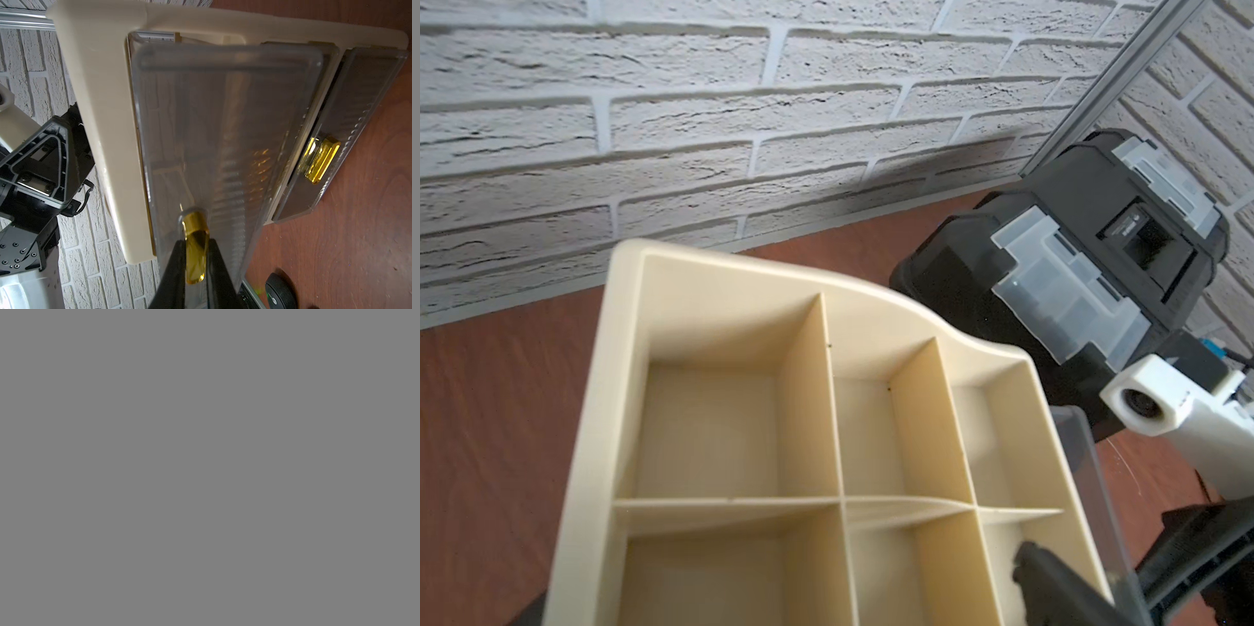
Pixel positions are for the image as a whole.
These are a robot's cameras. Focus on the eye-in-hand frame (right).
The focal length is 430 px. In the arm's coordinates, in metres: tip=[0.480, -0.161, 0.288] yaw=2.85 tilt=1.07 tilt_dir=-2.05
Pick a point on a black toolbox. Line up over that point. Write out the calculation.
Black toolbox: at (1078, 259)
Where the gripper would land: (699, 603)
Offset right in the picture ≈ 0.258 m
Offset up in the picture ≈ 0.223 m
Picture right, in the arm's axes = (cos(yaw), sin(yaw)) = (cos(2.85), sin(2.85)) = (-0.958, 0.287)
Picture up, in the arm's axes = (-sin(yaw), cos(yaw)) = (-0.287, -0.958)
Move = offset right × picture right + offset up × picture up = 0.258 × (-0.958, 0.287) + 0.223 × (-0.287, -0.958) = (-0.311, -0.140) m
Goal = tip + move = (0.480, -0.161) + (-0.311, -0.140) = (0.169, -0.301) m
Length of the move = √((-0.311)² + (-0.140)²) = 0.341 m
Lined up to begin with (within 0.02 m)? 0.341 ≥ 0.02, so no
